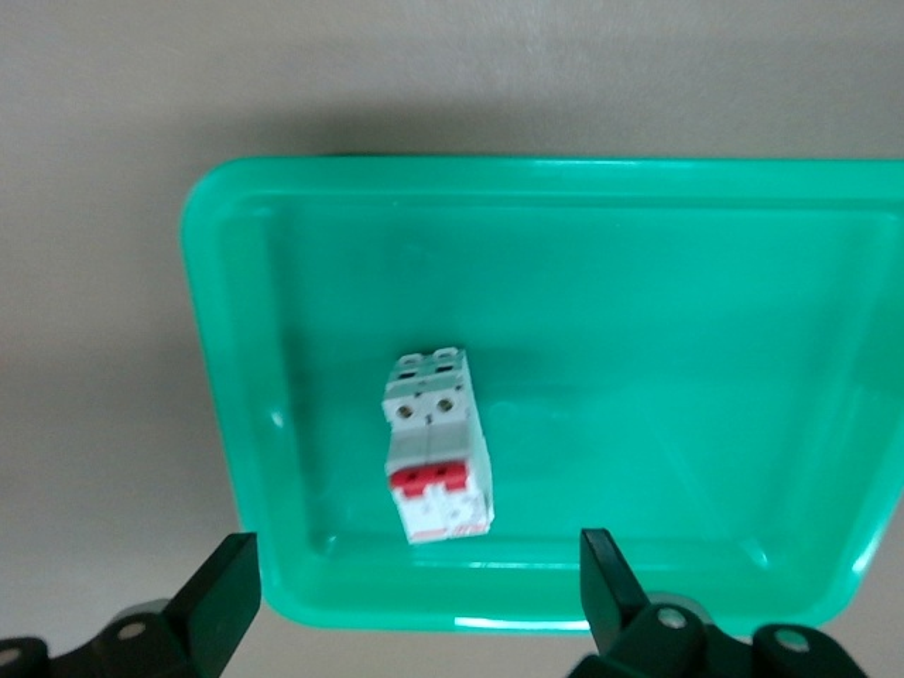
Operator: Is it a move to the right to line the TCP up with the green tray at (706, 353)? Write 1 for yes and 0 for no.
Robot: 1
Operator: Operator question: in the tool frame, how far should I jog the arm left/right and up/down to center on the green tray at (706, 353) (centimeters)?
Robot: Right 13.5cm; up 4.1cm.
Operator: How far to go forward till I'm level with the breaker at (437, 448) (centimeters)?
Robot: 6.0cm.
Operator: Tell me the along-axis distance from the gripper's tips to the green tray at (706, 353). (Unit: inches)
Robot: 4.2in.
